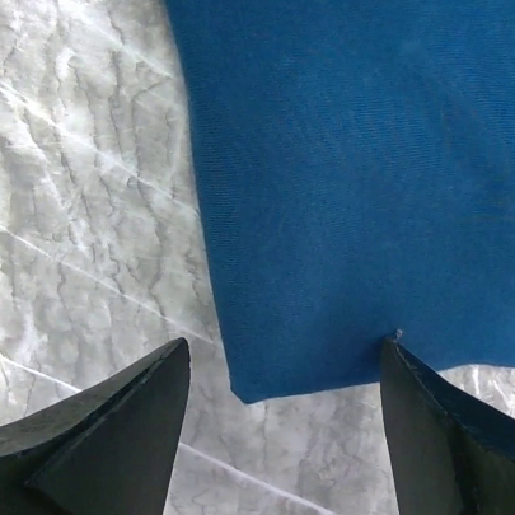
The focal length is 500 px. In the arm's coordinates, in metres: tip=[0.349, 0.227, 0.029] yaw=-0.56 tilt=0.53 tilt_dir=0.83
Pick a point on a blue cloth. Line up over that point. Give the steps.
Blue cloth: pixel (455, 165)
Where the gripper would land: (279, 332)
Offset right in the picture ~ 0.052 m
Offset up in the picture ~ 0.053 m
Picture right, in the arm's axes = (cos(yaw), sin(yaw)) = (cos(-0.56), sin(-0.56)) = (0.847, -0.531)
Picture up, in the arm's axes = (-sin(yaw), cos(yaw)) = (0.531, 0.847)
Move = offset right * picture right + offset up * picture up = 0.052 * (0.847, -0.531) + 0.053 * (0.531, 0.847) = (0.072, 0.017) m
Target = tip + move = (0.349, 0.227) + (0.072, 0.017) = (0.421, 0.244) m
Distance to move = sqrt(0.072**2 + 0.017**2) = 0.074 m
Already lined up (within 0.02 m)? 0.074 >= 0.02, so no
